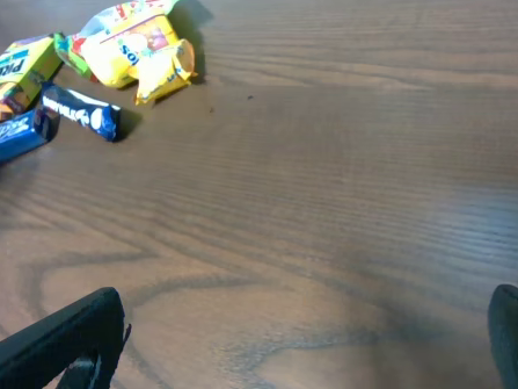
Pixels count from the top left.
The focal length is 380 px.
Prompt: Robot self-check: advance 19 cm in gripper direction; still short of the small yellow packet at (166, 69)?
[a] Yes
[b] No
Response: a

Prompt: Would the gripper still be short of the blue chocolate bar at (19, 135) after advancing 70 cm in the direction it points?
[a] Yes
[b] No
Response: b

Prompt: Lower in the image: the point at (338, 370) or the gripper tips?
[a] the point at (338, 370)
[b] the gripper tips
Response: a

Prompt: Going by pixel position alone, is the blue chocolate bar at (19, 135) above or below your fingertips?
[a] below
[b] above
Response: b

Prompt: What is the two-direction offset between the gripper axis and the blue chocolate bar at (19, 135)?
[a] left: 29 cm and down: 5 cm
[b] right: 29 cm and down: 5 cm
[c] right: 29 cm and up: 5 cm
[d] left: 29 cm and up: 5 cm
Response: a

